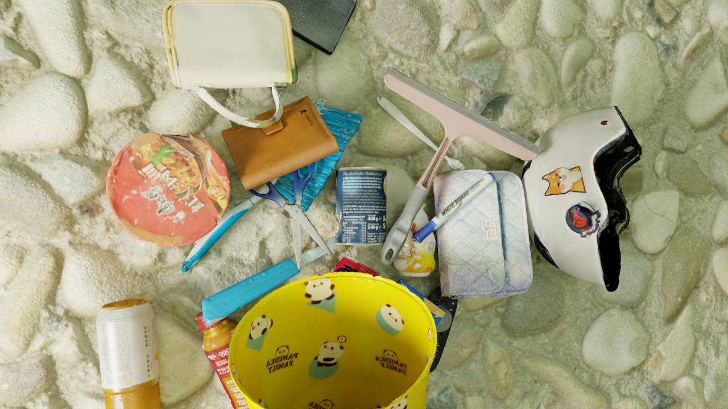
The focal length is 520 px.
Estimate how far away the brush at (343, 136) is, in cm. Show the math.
Edge pixels: (324, 104), (182, 271)
Physical size across the line of sight ≈ 30.8 cm
Apparent size = √((324 − 182)² + (271 − 104)²) = 219 px
Depth = focal length × physical size / apparent size = 520 × 30.8 / 219 = 73.1 cm
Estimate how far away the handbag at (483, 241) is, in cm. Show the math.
Edge pixels: (481, 169), (481, 297)
Physical size across the line of sight ≈ 19.2 cm
Apparent size = 297 − 169 = 128 px
Depth = focal length × physical size / apparent size = 520 × 19.2 / 128 = 78.0 cm
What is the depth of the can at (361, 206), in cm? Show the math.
Edge pixels: (361, 166), (361, 244)
Physical size across the line of sight ≈ 11.2 cm
Apparent size = 244 − 166 = 78 px
Depth = focal length × physical size / apparent size = 520 × 11.2 / 78 = 74.7 cm
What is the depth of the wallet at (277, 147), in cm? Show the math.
Edge pixels: (233, 161), (325, 123)
Physical size across the line of sight ≈ 13.2 cm
Apparent size = √((325 − 233)² + (161 − 123)²) = 100 px
Depth = focal length × physical size / apparent size = 520 × 13.2 / 100 = 68.6 cm
